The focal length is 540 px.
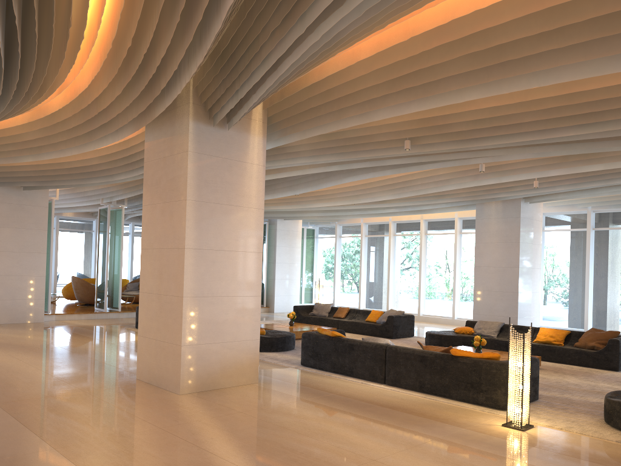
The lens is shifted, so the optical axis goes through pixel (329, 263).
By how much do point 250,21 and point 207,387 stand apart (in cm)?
455

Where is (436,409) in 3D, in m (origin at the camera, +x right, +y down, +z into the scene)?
(1.31, 1.77, 6.53)

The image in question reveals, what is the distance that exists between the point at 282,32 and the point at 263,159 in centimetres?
334

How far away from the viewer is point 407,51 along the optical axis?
5.46 meters

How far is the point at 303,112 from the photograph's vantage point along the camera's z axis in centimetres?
731

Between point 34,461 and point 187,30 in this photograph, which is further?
point 187,30

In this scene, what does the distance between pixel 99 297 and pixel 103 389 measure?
10.3 meters

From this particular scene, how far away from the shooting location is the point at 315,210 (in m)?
18.3

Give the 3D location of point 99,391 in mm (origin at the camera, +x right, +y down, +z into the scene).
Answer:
(-2949, 1640, 6916)

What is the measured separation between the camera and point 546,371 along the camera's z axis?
940 centimetres

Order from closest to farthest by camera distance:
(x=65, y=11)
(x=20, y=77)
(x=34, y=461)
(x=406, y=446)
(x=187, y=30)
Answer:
(x=34, y=461), (x=187, y=30), (x=406, y=446), (x=65, y=11), (x=20, y=77)

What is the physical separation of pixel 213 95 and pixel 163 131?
3.76 ft

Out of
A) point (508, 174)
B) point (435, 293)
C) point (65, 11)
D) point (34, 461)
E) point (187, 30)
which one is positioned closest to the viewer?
point (34, 461)

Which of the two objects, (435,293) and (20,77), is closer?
(20,77)

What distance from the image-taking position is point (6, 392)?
6697 mm

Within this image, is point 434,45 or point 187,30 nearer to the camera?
point 187,30

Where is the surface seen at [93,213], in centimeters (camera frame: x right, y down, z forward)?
(-973, -209, 2217)

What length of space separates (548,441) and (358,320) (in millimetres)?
9297

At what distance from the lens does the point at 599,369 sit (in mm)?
9771

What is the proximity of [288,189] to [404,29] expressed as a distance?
27.0 ft

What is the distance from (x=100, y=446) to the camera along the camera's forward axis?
4.84m

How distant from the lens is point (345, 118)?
6.97 meters

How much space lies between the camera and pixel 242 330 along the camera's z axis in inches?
297
